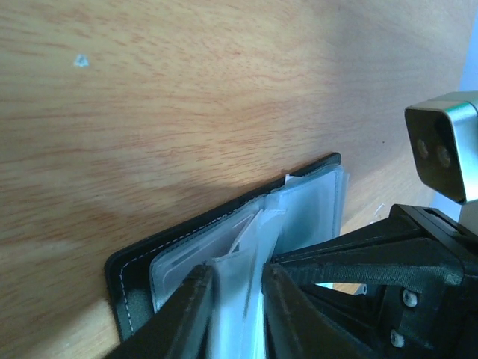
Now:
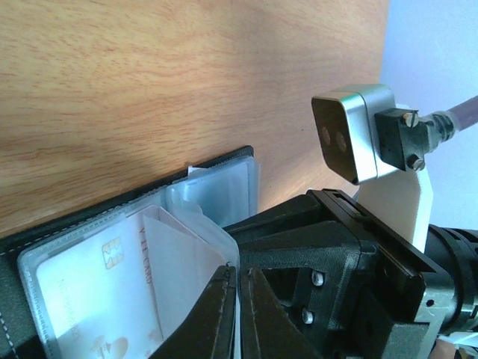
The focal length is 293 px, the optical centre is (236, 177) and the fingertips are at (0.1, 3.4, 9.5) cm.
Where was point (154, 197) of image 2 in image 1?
[254, 206]
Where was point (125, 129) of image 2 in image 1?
[239, 132]
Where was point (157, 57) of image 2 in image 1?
[273, 61]
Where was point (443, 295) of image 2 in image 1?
out of view
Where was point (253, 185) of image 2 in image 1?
[340, 196]
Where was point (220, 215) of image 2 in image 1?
[310, 225]
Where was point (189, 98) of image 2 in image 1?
[294, 104]
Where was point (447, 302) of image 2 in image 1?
out of view
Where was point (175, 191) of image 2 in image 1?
[272, 200]
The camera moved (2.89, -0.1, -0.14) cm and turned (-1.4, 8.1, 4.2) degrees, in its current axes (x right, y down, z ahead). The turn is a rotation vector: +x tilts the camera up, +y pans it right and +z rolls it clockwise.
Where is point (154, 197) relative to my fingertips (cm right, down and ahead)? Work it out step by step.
In image 1: (254, 206)
Lens distortion: small
Without the rotation = (254, 206) rotated by (1.4, -8.1, -4.2) degrees = (214, 199)
Shift in x = 214 - 154 = 60 px
Pixels from centre = 214 - 236 = -22 px
Depth = (focal length * move right - pixels from centre * move ahead) / shift = (293 * 2.89 - (-22) * (-0.14)) / 60 = (846.77 - 3.08) / 60 = 843.69 / 60 = 14.1 cm
Right of the camera = (x - centre x) * depth / focal length = (154 - 236) * 14.1 / 293 = -3.9 cm
Down from the camera = (y - centre y) * depth / focal length = (197 - 177) * 14.1 / 293 = 1.0 cm
From the fingertips = (right, down, depth) - fingertips = (-3.9, 1.0, 14.1) - (0.1, 3.4, 9.5) = (-4.0, -2.4, 4.6) cm
Between the fingers? no
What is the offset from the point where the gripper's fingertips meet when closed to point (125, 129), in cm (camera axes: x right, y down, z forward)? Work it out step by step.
In image 1: (239, 132)
Lens distortion: small
Without the rotation = (239, 132) rotated by (1.4, -8.1, -4.2) degrees = (194, 126)
Shift in x = 194 - 125 = 69 px
Pixels from centre = 194 - 236 = -42 px
Depth = (focal length * move right - pixels from centre * move ahead) / shift = (293 * 2.89 - (-42) * (-0.14)) / 69 = (846.77 - 5.88) / 69 = 840.89 / 69 = 12.2 cm
Right of the camera = (x - centre x) * depth / focal length = (125 - 236) * 12.2 / 293 = -4.6 cm
Down from the camera = (y - centre y) * depth / focal length = (129 - 177) * 12.2 / 293 = -2.0 cm
From the fingertips = (right, down, depth) - fingertips = (-4.6, -2.0, 12.2) - (0.1, 3.4, 9.5) = (-4.7, -5.4, 2.7) cm
Between the fingers? no
